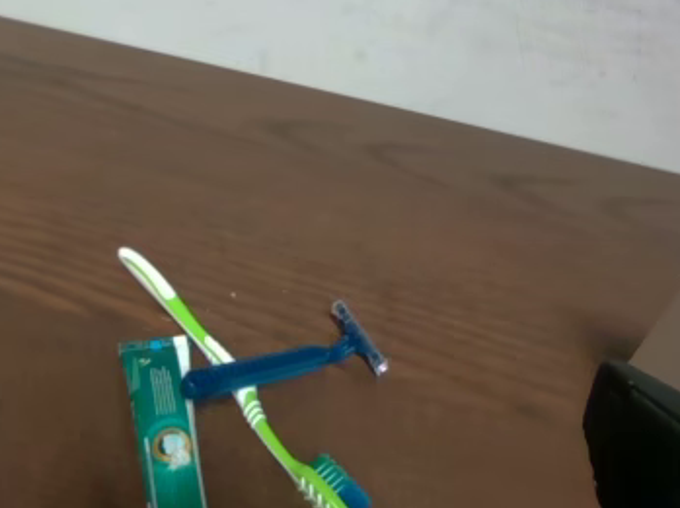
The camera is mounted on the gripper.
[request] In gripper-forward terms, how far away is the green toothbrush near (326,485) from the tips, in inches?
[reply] 4.1 in forward.
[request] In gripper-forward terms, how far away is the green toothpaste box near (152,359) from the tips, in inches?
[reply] 6.1 in forward.
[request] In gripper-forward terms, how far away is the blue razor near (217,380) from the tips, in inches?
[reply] 5.7 in forward.
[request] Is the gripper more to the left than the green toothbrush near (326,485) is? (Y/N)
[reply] Y.
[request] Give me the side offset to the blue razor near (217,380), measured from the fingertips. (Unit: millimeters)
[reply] 24 mm left to line up with the blue razor near (217,380).
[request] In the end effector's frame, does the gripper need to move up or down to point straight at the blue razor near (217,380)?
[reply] To aim directly at the blue razor near (217,380), the end effector must shift, in its own frame, down.
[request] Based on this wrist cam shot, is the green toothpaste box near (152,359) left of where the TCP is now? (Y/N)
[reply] Y.
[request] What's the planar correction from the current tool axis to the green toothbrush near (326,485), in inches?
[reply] To center the green toothbrush near (326,485) on the tool axis, the gripper moves 0.9 in right and 6.1 in down.
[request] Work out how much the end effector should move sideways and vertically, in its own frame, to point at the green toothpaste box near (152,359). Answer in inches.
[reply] The in-plane displacement from the gripper axis to the green toothpaste box near (152,359) amounts to 2.2 in left and 5.2 in down.
